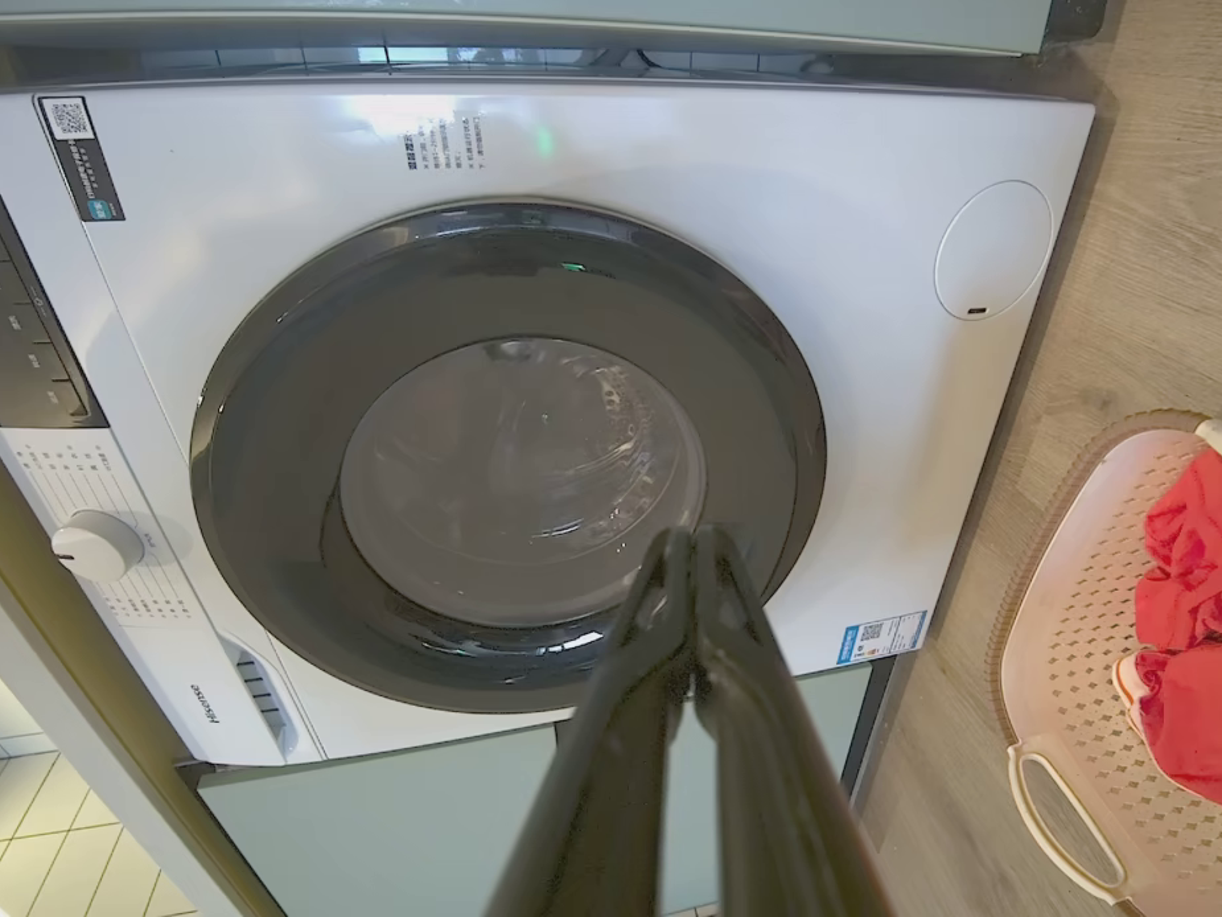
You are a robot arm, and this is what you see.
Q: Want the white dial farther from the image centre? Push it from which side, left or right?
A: Right
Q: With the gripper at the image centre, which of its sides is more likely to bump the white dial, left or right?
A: Left
